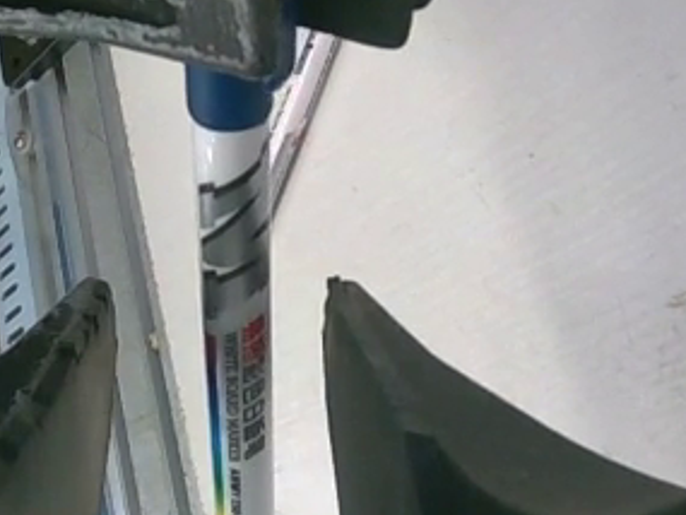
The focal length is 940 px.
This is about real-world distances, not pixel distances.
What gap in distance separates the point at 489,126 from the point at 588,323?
6.5 centimetres

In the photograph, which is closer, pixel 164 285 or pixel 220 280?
pixel 220 280

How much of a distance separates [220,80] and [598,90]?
179mm

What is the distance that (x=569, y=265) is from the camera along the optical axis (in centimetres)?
26.4

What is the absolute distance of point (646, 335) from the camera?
0.817ft

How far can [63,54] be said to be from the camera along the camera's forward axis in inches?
17.40

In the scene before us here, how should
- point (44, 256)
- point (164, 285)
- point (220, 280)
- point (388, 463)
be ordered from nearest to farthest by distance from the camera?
point (388, 463) → point (220, 280) → point (164, 285) → point (44, 256)

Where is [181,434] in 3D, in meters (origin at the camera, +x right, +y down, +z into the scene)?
(-0.063, 0.068, 0.361)

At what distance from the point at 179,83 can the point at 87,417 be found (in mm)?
285

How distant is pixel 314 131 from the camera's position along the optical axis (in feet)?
1.071

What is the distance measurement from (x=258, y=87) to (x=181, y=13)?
0.016 metres

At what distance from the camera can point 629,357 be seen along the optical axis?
251mm

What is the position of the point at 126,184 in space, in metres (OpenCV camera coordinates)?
(-0.094, -0.032, 0.399)

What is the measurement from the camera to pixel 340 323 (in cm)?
12.5

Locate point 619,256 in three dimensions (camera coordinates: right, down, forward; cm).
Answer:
(7.1, -0.1, 25.5)

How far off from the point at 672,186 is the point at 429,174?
0.244ft

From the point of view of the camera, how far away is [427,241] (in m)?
0.294

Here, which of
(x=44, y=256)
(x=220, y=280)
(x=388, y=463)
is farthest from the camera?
(x=44, y=256)

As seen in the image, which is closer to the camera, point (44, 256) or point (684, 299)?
point (684, 299)

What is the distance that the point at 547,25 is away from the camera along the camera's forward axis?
10.76 inches

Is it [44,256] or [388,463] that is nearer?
[388,463]

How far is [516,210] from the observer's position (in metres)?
0.275

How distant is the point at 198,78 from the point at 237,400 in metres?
0.050
